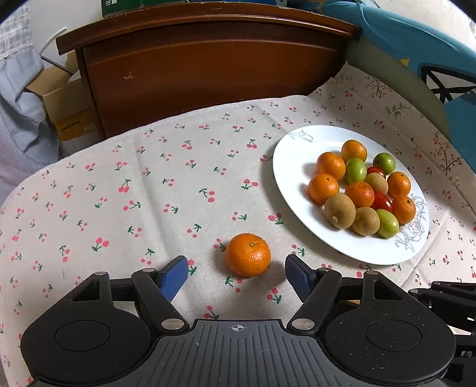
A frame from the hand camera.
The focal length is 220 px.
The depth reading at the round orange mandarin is 14.9cm.
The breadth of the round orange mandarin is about 3.3cm.
